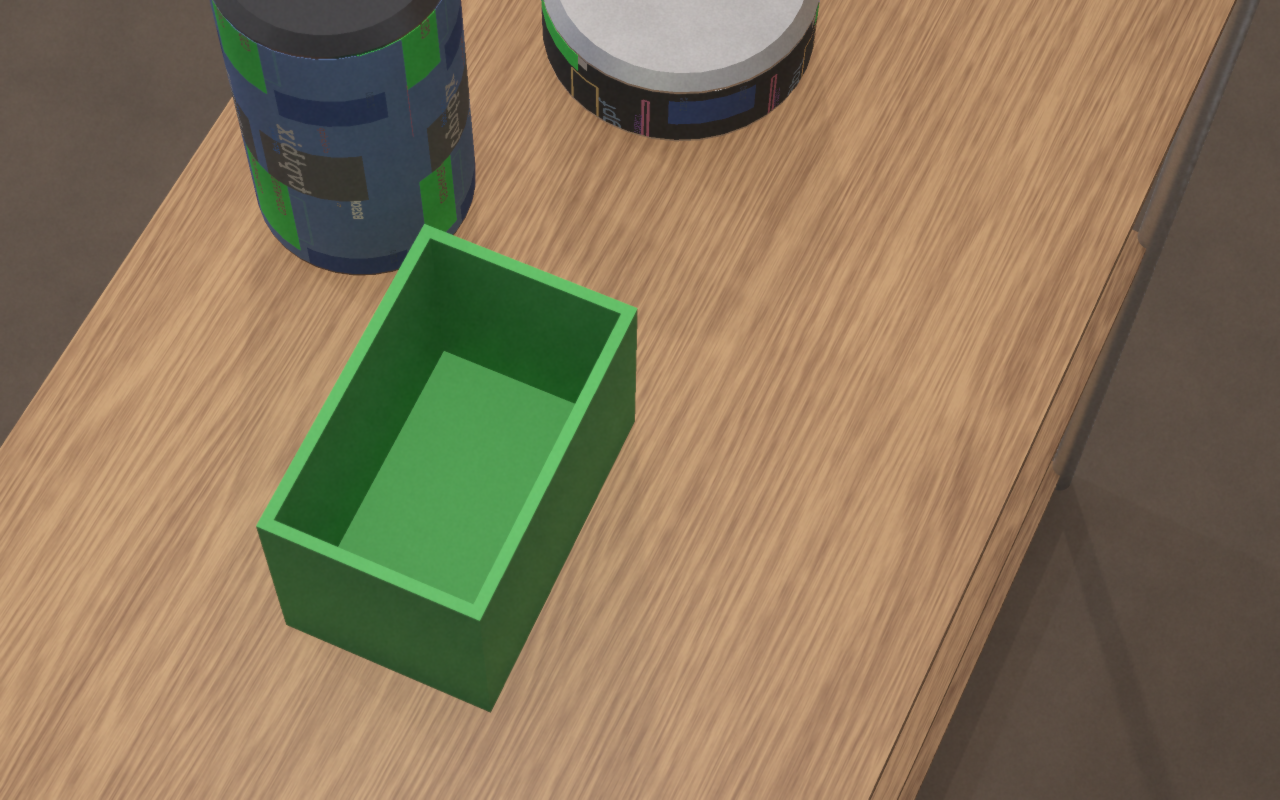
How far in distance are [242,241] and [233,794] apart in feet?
0.563

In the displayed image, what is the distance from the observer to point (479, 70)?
790mm

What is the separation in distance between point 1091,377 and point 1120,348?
0.031 m

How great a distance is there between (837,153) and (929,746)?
44.0 cm

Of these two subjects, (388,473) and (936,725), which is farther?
(936,725)

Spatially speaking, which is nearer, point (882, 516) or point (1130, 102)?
point (882, 516)

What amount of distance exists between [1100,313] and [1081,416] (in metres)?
0.157

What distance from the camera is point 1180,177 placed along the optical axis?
3.162 feet

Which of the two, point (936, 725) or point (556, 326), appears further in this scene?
point (936, 725)

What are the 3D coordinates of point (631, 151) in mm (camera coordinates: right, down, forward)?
(-3, -76, 777)

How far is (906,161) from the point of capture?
0.777m

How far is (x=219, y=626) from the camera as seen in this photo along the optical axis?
70.7 centimetres

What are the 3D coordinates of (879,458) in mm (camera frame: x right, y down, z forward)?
(69, 17, 732)

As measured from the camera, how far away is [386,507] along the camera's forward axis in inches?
28.35

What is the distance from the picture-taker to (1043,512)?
119.8cm

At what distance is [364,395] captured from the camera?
68.2 cm

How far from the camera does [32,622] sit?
70.7cm
